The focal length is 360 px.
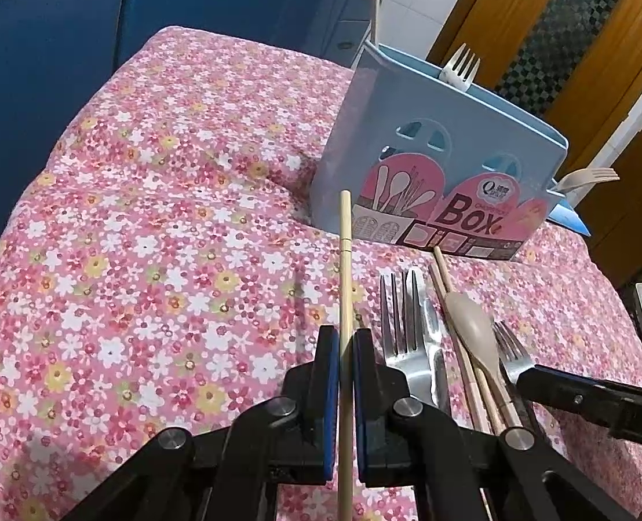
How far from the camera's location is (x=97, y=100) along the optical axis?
0.743 ft

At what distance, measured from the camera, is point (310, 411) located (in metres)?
0.081

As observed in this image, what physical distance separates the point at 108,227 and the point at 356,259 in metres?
0.146

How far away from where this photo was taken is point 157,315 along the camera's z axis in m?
0.151

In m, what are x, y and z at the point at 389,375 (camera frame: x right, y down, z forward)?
(0.019, 0.032, 0.095)

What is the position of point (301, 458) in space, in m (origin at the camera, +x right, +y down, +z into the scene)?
(-0.005, 0.043, 0.069)

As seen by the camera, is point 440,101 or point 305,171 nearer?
point 440,101

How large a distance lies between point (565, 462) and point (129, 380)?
0.493ft

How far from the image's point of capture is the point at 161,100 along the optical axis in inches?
9.93

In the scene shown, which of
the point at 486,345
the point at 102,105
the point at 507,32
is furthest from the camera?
the point at 507,32

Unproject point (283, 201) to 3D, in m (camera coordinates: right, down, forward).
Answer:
(-0.027, -0.042, 0.253)

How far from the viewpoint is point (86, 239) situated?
16.0 centimetres

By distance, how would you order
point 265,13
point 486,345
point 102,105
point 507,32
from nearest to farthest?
point 486,345 → point 102,105 → point 265,13 → point 507,32

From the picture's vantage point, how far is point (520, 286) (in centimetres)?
25.8

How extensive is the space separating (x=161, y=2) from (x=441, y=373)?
618 millimetres

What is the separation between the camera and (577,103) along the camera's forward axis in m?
1.083

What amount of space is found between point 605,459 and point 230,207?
1.048ft

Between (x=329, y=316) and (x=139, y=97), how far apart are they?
0.232 meters

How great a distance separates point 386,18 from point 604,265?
1.334 metres

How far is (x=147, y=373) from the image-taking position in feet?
0.436

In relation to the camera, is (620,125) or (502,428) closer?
(502,428)

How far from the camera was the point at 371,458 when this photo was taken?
66mm

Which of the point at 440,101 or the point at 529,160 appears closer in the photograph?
the point at 440,101
